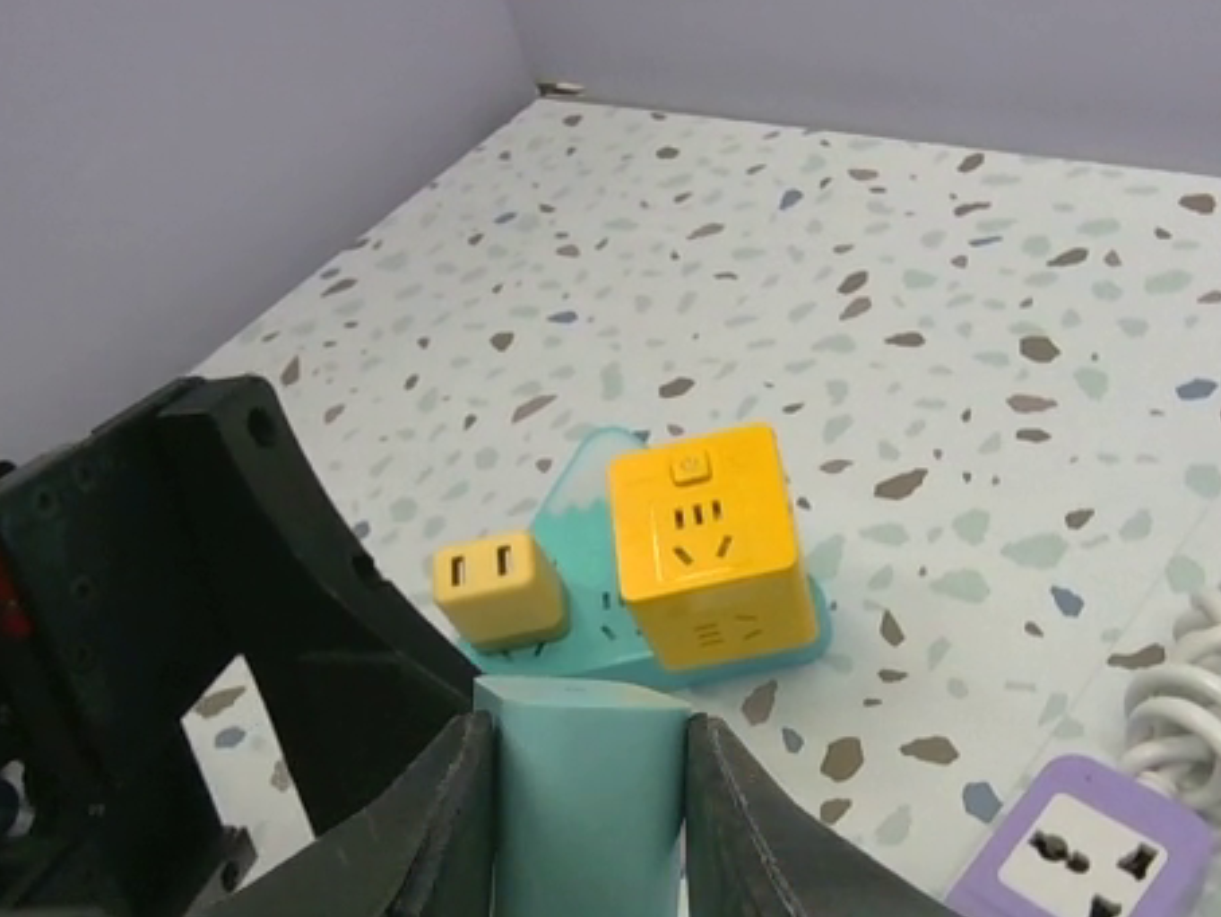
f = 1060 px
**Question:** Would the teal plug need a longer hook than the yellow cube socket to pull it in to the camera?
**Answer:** No

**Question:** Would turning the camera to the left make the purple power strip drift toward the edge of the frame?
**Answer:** Yes

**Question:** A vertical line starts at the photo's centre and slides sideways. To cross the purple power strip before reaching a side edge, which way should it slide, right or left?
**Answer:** Right

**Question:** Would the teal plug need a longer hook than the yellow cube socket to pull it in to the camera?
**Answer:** No

